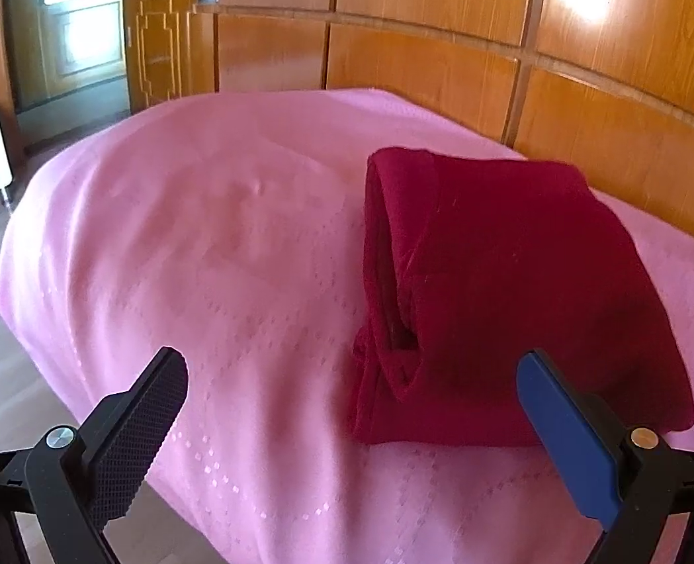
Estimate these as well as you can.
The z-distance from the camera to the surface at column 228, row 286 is 268 millimeters.
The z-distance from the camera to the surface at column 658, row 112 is 410 millimeters.
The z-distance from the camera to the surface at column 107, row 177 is 363 millimeters.
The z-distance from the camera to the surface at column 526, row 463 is 186 millimeters.
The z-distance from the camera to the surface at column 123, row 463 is 71 millimeters.
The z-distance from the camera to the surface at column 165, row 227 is 317 millimeters.
